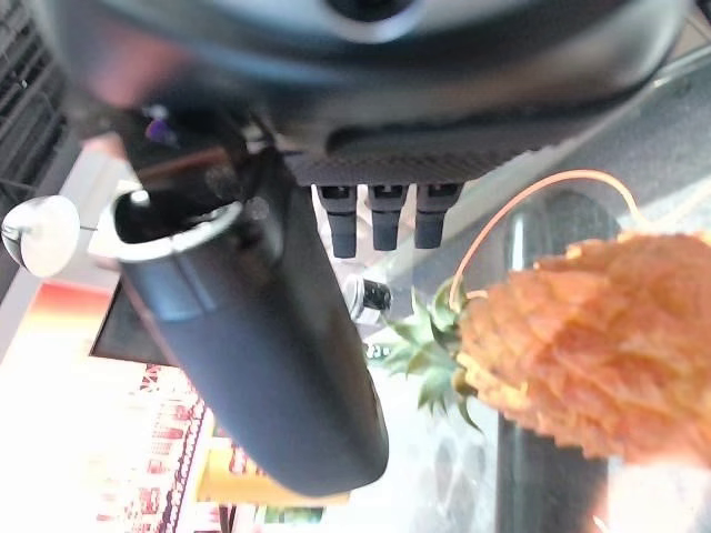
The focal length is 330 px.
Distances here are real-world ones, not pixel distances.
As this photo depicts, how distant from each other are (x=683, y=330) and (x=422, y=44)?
122 mm

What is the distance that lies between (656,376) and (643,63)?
4.21 inches

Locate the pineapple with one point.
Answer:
[589,368]

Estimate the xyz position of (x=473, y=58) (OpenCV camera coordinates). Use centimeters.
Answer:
(1.5, -2.7, 4.2)

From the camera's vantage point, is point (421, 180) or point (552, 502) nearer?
point (421, 180)

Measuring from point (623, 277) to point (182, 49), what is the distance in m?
0.15

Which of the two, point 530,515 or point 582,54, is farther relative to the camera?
point 530,515

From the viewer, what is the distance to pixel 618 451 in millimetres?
121

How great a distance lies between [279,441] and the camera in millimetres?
78

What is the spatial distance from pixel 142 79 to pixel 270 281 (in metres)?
0.03

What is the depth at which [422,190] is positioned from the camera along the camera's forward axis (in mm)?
108

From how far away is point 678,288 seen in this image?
10.8cm

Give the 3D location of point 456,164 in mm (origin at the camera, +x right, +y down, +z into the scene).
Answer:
(21, -23, 68)

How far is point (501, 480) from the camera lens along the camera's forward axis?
10.17 inches

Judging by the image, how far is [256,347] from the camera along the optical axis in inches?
2.43

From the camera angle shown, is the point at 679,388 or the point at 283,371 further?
the point at 679,388

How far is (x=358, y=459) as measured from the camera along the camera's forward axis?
8.9 centimetres

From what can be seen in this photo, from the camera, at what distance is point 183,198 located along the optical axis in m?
0.05
